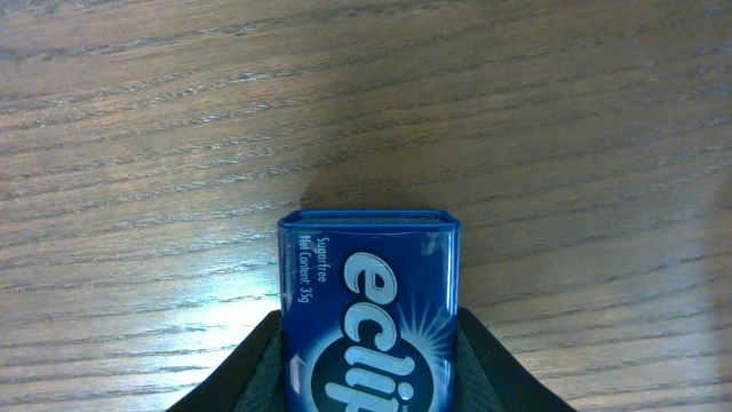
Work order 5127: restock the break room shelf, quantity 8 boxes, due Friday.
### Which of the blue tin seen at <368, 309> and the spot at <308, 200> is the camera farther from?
The spot at <308, 200>.

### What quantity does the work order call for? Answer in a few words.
8 boxes

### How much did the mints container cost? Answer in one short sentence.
The photo can't show what it cost.

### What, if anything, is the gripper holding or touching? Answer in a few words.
A blue eclipse container

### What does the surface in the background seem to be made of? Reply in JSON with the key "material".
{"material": "wood"}

